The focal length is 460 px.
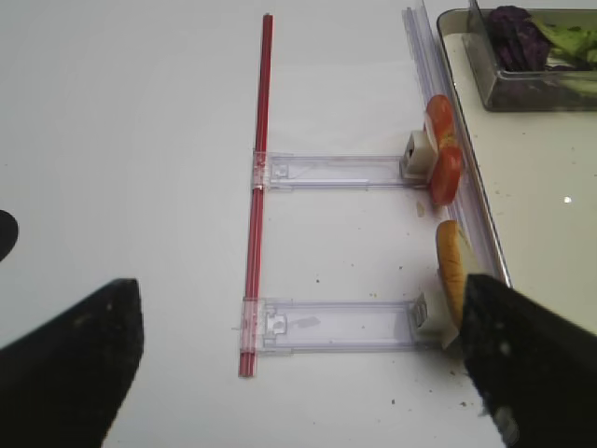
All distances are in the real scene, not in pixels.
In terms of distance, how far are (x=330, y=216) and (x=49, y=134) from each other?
0.276 metres

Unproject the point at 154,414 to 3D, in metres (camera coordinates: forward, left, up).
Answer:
(0.301, 0.095, -0.139)

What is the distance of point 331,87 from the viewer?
1.532ft

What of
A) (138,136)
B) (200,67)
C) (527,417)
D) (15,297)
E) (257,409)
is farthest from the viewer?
(200,67)

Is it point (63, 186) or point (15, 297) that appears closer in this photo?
point (15, 297)

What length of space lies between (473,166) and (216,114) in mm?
243

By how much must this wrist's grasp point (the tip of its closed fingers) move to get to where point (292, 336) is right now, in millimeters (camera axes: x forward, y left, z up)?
(207, 6, -68)

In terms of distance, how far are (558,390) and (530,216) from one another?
1.102 feet

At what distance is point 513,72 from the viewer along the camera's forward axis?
1.490ft

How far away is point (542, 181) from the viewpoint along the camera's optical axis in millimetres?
401

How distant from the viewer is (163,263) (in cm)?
36.0

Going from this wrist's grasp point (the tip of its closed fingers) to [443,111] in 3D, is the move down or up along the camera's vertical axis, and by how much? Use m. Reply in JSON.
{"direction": "up", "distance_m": 0.101}

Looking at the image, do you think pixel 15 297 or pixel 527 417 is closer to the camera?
pixel 527 417

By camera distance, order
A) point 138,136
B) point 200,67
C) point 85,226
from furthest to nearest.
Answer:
point 200,67 → point 138,136 → point 85,226

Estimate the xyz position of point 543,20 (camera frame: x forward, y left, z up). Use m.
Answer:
(0.482, -0.255, 0.191)

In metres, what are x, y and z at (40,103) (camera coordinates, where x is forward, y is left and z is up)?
(0.456, 0.256, 0.098)

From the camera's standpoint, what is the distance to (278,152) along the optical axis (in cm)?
42.1

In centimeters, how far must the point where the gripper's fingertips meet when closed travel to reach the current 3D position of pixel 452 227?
18.8

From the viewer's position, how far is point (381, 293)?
347 mm

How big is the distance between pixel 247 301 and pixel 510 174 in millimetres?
254

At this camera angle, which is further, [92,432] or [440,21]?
[440,21]

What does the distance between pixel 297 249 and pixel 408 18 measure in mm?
323

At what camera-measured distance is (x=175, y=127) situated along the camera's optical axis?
0.438 meters

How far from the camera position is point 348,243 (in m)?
0.370

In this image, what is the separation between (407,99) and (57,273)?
1.147 feet

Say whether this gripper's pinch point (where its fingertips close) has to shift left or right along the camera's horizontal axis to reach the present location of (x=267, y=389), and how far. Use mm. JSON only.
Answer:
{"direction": "left", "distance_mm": 23}

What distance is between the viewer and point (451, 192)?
1.135 feet
